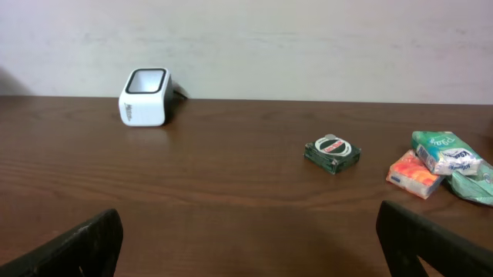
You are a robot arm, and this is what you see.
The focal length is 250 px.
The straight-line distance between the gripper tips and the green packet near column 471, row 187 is 36.6 cm.
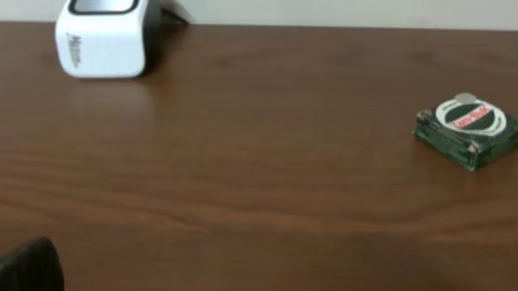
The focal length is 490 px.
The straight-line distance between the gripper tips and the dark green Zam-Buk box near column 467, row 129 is 31.9 cm.
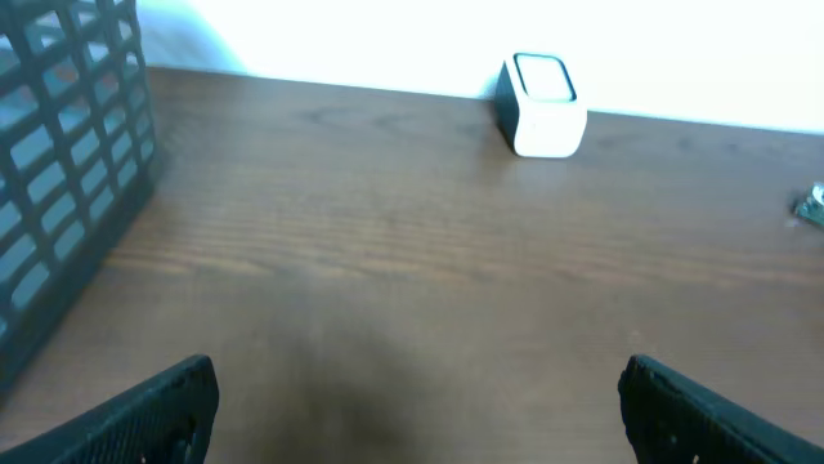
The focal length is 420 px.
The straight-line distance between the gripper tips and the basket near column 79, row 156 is 27.0 cm.
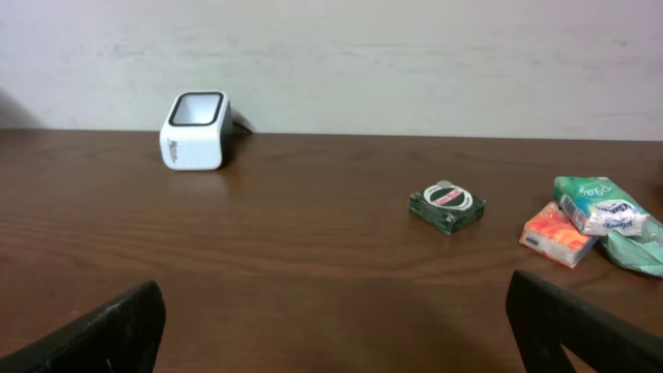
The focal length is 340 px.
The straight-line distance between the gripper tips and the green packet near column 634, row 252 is 36.6 cm.
